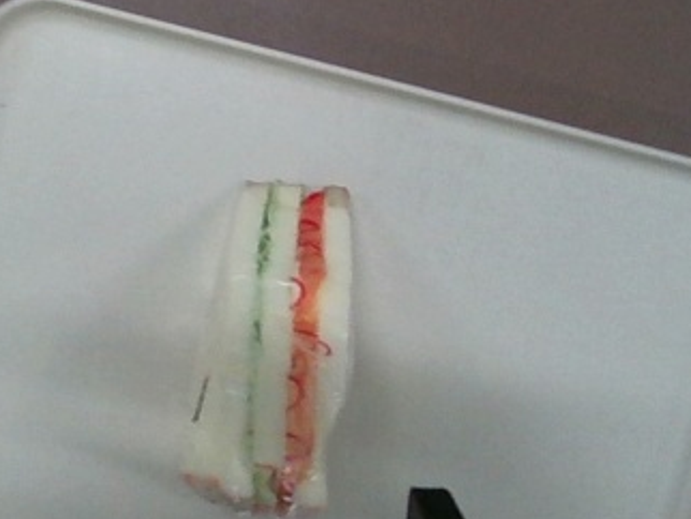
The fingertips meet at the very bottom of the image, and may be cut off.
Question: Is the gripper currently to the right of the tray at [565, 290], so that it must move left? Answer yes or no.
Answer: no

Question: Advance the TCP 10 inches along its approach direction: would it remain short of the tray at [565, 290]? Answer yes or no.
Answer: no

